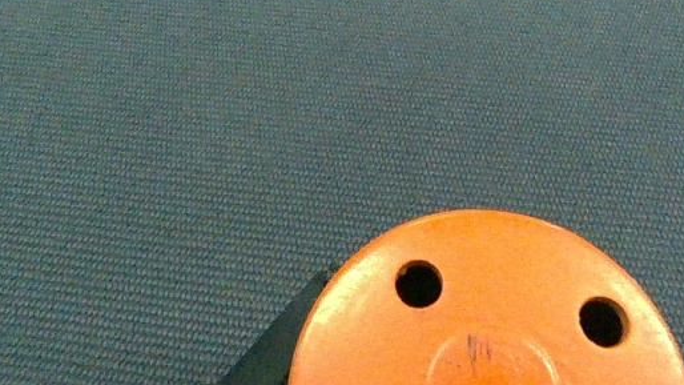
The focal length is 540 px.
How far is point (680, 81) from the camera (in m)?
0.187
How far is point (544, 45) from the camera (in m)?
0.195
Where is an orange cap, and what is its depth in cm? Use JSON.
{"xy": [487, 359], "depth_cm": 6.6}
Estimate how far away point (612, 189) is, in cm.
16.2
